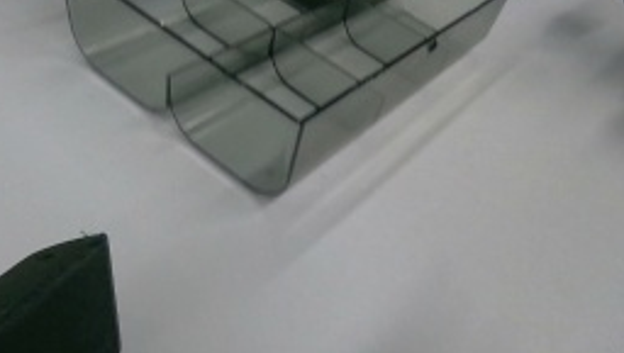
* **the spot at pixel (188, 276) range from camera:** 18.0 centimetres.
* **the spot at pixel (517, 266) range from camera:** 21.3 centimetres.
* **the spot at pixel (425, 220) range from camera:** 22.0 centimetres.
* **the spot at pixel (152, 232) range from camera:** 18.9 centimetres.
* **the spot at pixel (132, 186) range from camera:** 20.1 centimetres.
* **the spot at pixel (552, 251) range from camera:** 22.3 centimetres.
